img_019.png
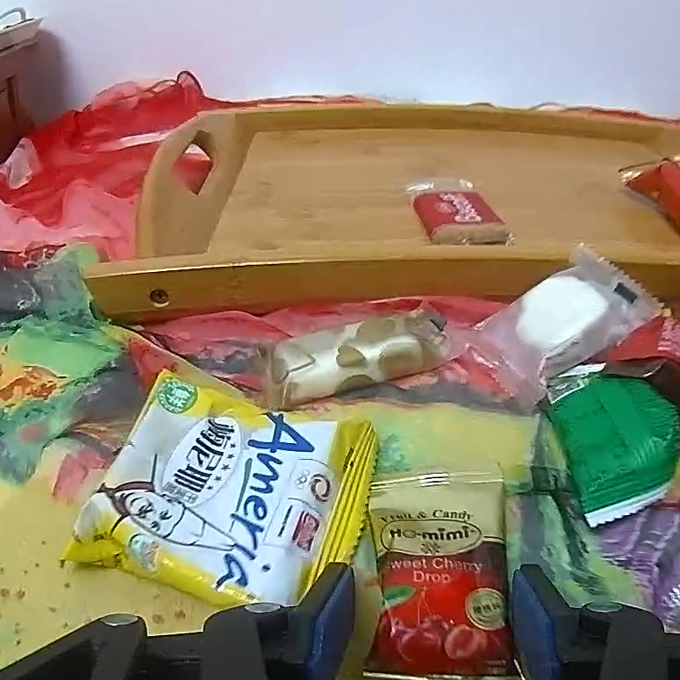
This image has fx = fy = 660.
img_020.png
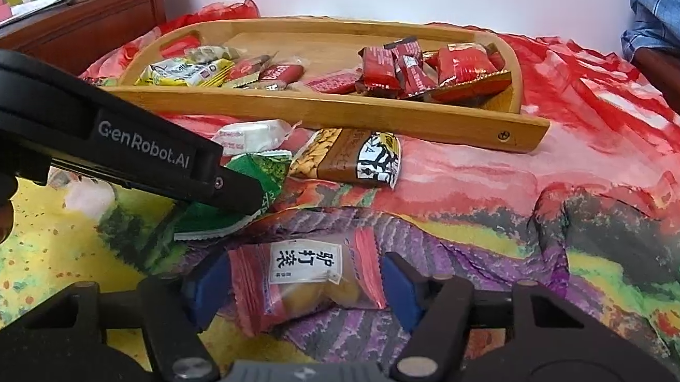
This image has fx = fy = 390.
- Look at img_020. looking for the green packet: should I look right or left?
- left
